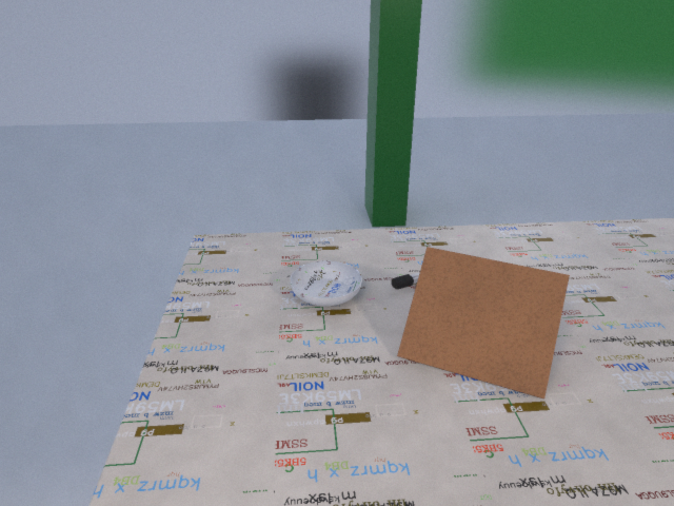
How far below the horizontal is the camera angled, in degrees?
28°
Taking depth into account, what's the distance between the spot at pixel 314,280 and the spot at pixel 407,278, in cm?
12.4 centimetres
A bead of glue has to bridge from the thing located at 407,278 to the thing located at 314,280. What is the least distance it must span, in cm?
4.5 centimetres
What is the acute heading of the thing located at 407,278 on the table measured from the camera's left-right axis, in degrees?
27°
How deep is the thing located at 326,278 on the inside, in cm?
2.0 centimetres
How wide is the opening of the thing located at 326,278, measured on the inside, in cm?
9.0 centimetres
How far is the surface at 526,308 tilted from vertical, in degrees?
44°
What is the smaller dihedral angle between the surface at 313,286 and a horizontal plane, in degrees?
2°
